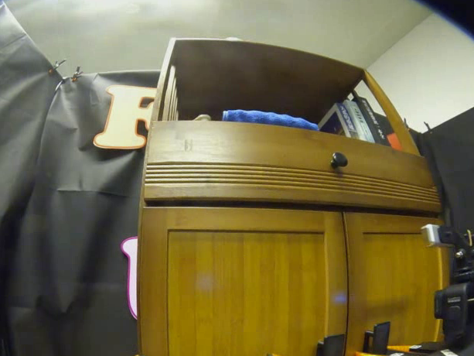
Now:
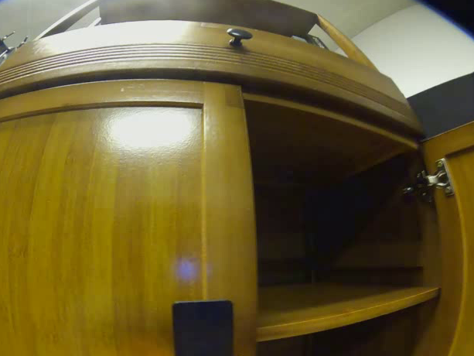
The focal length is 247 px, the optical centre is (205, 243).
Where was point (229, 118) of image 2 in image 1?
[337, 242]
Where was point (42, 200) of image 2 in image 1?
[248, 293]
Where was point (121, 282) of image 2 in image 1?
[290, 332]
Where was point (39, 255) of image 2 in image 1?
[248, 323]
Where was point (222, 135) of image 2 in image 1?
[335, 257]
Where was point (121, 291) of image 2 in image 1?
[289, 336]
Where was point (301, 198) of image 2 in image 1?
hidden
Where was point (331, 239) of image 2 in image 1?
hidden
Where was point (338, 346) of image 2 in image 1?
out of view
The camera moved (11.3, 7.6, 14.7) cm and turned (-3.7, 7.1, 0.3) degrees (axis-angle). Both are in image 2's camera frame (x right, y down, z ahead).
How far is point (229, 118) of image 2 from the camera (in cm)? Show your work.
Same point in image 1: (337, 242)
Lens distortion: too large to triangulate
Depth by eye ≈ 15.5 cm
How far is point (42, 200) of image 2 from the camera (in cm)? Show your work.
Same point in image 1: (248, 293)
Lens distortion: too large to triangulate
Depth by eye ≈ 12.5 cm
